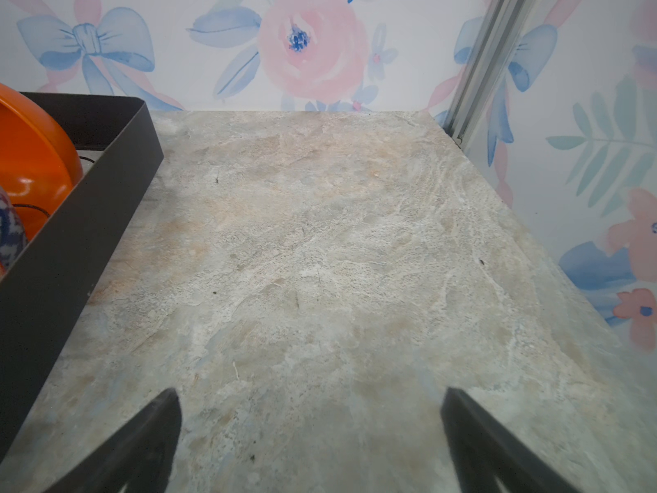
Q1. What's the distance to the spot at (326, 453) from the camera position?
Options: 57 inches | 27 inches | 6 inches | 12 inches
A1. 6 inches

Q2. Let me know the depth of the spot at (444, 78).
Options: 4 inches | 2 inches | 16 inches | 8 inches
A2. 16 inches

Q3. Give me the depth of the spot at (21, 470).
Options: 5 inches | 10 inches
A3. 5 inches

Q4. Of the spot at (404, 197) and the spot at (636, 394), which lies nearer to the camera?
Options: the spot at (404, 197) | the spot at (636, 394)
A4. the spot at (636, 394)

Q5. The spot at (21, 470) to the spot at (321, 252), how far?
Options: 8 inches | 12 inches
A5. 8 inches

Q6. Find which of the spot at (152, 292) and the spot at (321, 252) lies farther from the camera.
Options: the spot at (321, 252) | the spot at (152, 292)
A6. the spot at (321, 252)

